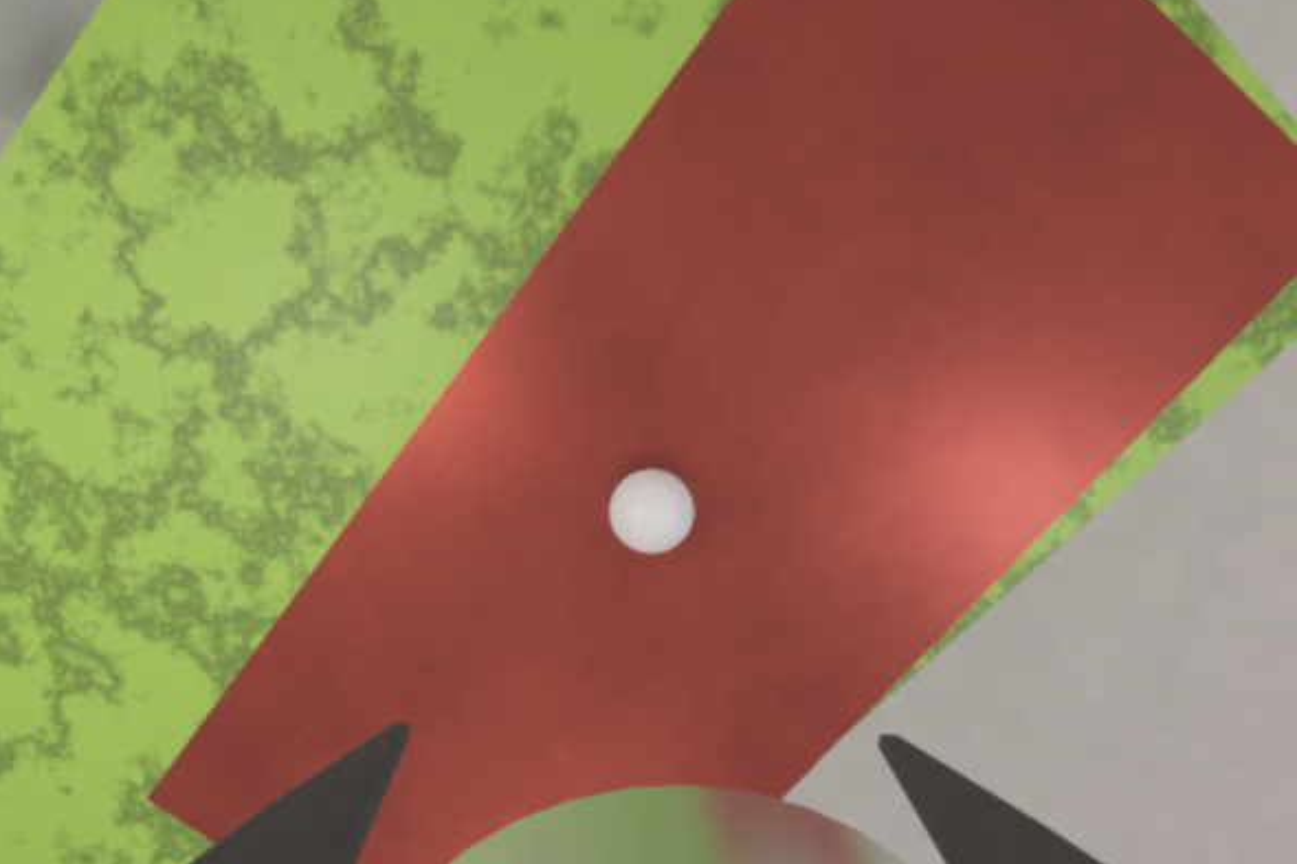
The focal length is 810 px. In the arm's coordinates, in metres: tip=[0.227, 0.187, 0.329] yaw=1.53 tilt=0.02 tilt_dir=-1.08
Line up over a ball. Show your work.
Ball: pixel (651, 511)
Going straight down, the gripper lands at: (629, 488)
Offset right in the picture ≈ 0.010 m
Offset up in the picture ≈ -0.009 m
Picture right, in the arm's axes = (cos(yaw), sin(yaw)) = (cos(1.53), sin(1.53)) = (0.041, 0.999)
Picture up, in the arm's axes = (-sin(yaw), cos(yaw)) = (-0.999, 0.041)
Move = offset right × picture right + offset up × picture up = 0.010 × (0.041, 0.999) + (-0.009) × (-0.999, 0.041) = (0.009, 0.010) m
Goal = tip + move = (0.227, 0.187) + (0.009, 0.010) = (0.236, 0.197) m
Length of the move = √(0.009² + 0.010²) = 0.013 m
Already lined up (within 0.02 m)? 0.013 < 0.02, so yes
